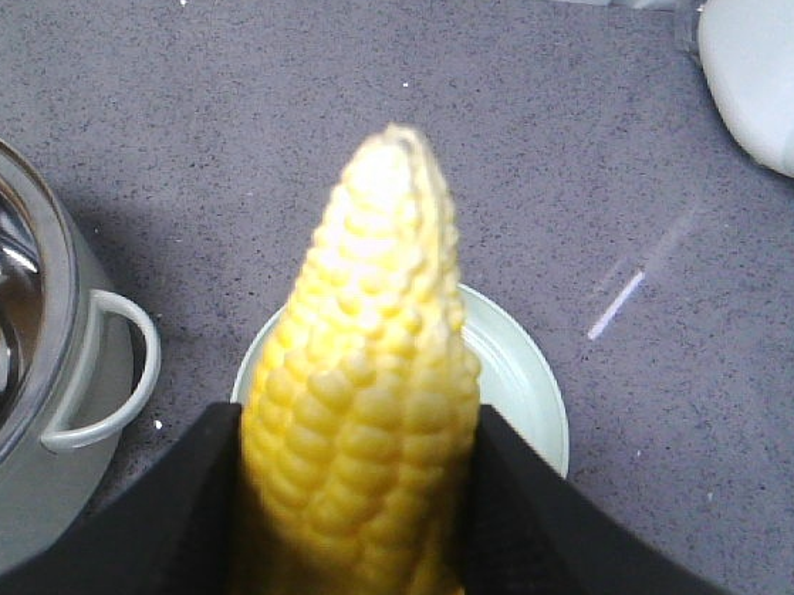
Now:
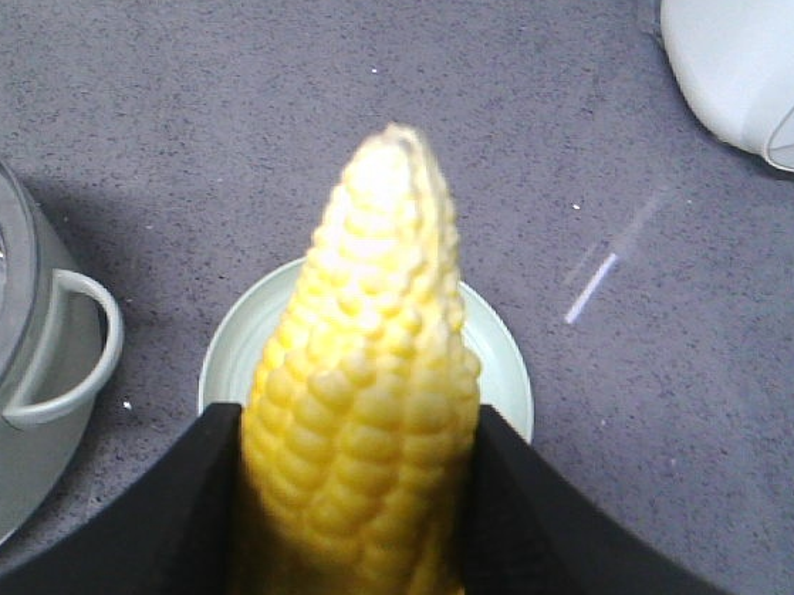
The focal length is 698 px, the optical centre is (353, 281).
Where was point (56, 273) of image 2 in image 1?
[93, 293]
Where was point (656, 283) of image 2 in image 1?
[693, 309]
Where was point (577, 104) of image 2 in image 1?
[612, 123]
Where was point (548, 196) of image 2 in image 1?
[583, 217]
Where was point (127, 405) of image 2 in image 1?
[156, 423]
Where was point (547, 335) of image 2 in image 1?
[581, 361]
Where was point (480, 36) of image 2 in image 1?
[514, 51]
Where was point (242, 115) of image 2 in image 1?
[273, 128]
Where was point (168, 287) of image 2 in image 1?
[198, 303]
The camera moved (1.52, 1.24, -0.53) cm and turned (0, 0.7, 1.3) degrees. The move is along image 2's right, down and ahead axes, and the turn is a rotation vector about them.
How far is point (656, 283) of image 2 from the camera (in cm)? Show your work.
Match in image 1: (693, 309)
Lens distortion: small
Without the rotation = (693, 309) rotated by (0, -0.7, -1.3) degrees = (683, 301)
Shift in x = 683 - 656 = 27 px
Pixels from centre = 683 - 353 = 330 px
Depth = (focal length * move right - pixels from centre * move ahead) / shift = (698 * 1.52 - 330 * (-0.53)) / 27 = (1060.96 - (-174.9)) / 27 = 1235.86 / 27 = 45.8 cm
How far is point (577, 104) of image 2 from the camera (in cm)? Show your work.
Match in image 1: (612, 123)
Lens distortion: small
Without the rotation = (612, 123) rotated by (0, -0.7, -1.3) degrees = (599, 118)
Shift in x = 599 - 577 = 22 px
Pixels from centre = 599 - 353 = 246 px
Depth = (focal length * move right - pixels from centre * move ahead) / shift = (698 * 1.52 - 246 * (-0.53)) / 22 = (1060.96 - (-130.38)) / 22 = 1191.34 / 22 = 54.2 cm
